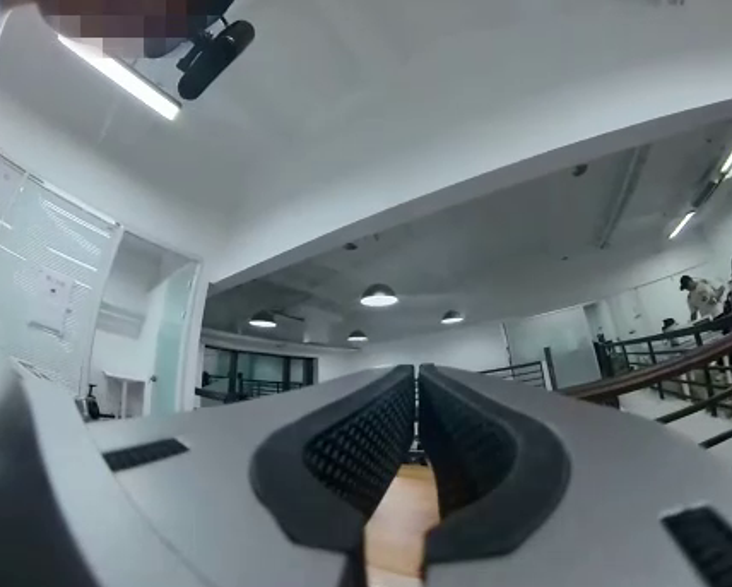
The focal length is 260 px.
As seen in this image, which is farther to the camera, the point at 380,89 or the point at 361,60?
the point at 380,89

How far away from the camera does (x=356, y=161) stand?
1975 mm

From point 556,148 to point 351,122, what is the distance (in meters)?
1.944

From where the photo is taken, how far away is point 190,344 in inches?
102.90

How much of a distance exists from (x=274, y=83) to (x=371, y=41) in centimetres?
105.9

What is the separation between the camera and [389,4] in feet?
4.345

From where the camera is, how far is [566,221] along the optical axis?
355.9 cm

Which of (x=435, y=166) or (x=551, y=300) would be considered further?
(x=551, y=300)

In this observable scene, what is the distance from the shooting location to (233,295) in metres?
5.192

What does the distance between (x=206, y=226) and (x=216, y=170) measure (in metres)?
0.820

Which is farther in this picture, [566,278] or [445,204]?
[566,278]

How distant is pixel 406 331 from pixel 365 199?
6.032m

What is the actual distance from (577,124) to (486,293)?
5312 millimetres

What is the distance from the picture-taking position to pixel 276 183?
8.992 ft

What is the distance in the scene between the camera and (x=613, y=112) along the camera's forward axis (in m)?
0.784

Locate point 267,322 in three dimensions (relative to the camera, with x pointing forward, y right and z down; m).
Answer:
(5.236, -1.960, 0.608)

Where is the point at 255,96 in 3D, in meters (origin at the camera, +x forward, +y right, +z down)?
(2.169, -1.245, -1.955)

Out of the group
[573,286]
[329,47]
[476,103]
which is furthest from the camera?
[573,286]

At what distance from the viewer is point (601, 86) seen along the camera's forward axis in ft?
2.731

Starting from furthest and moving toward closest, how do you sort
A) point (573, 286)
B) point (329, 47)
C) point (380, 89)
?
point (573, 286), point (380, 89), point (329, 47)

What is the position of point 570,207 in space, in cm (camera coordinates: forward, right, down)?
(323.5, 331.7, -129.0)

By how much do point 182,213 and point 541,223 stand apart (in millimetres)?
5274

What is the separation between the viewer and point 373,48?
5.596 feet
